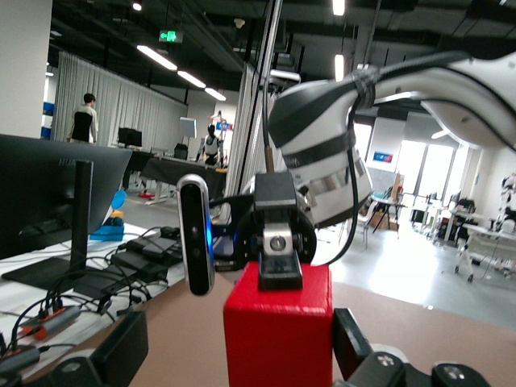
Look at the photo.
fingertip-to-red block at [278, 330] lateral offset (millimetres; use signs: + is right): 19
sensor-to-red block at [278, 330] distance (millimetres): 149
